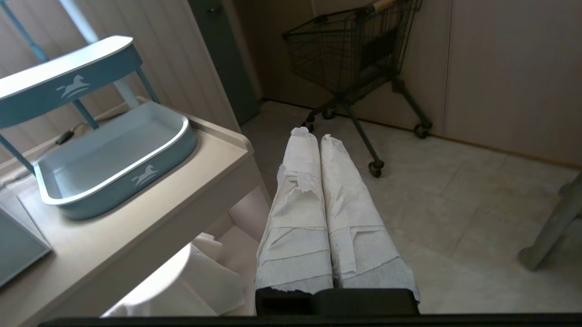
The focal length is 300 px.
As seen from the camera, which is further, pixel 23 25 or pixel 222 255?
pixel 222 255

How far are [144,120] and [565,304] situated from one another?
1685 millimetres

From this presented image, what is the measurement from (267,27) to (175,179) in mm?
2001

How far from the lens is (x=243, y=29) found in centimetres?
252.1

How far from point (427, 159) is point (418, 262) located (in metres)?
0.722

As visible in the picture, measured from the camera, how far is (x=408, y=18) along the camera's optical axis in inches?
63.32

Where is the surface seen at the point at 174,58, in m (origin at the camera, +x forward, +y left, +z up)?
(1.164, 0.460, 0.412)

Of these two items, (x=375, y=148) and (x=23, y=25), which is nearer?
(x=23, y=25)

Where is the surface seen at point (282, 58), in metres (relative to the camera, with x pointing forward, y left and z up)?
(2.429, 0.071, 0.854)

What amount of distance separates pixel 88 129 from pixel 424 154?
5.764ft

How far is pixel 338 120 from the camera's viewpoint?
237.5 centimetres

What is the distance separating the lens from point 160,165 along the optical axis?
26.22 inches

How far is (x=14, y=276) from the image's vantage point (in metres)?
0.518

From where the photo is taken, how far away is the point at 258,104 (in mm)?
2956

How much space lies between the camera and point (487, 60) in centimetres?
150.5

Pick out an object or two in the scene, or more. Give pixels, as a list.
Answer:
- wire shopping cart [359,54]

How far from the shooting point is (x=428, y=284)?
129.5 centimetres

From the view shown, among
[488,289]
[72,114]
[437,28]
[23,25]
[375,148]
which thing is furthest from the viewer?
[375,148]
